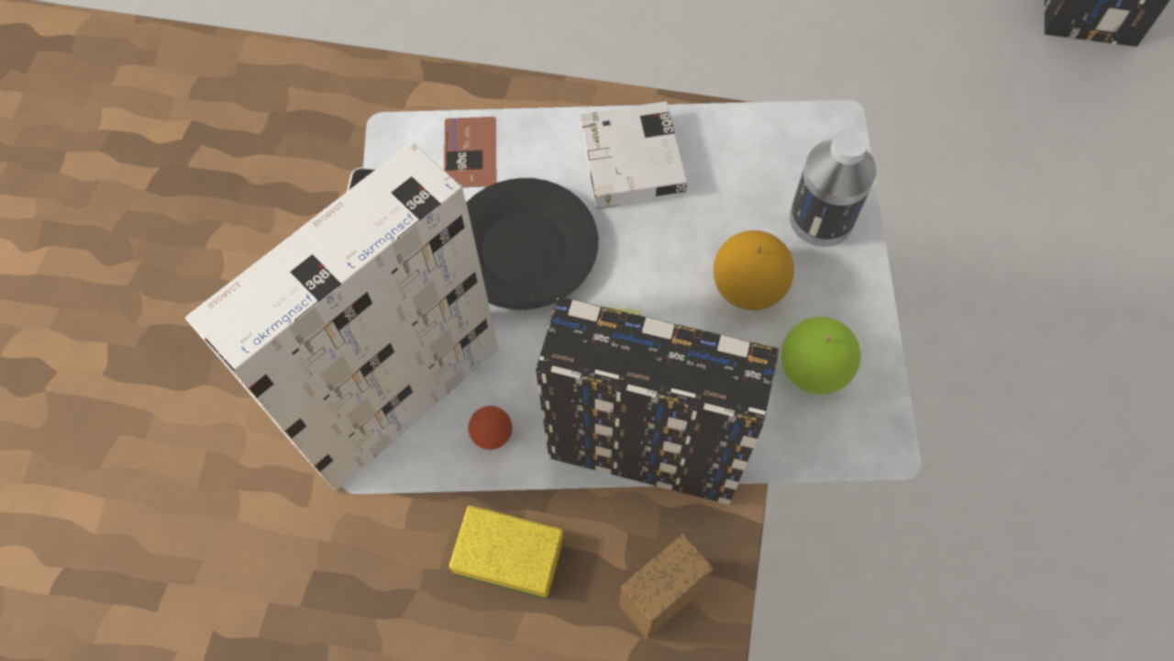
Of the box at (359, 316) and the sponge at (507, 552), the one nearer the lens is the box.
The box at (359, 316) lies at a distance from pixel (659, 588) of about 30.8 cm.
Given pixel (659, 588) and the bottle at (833, 189), the farther one from the lens is the bottle at (833, 189).
Pixel (339, 459) lies at roughly 88.6 cm from the camera.
In camera coordinates, pixel (538, 29) has a depth of 232.4 cm.
Pixel (345, 408) lies at roughly 82.6 cm from the camera.
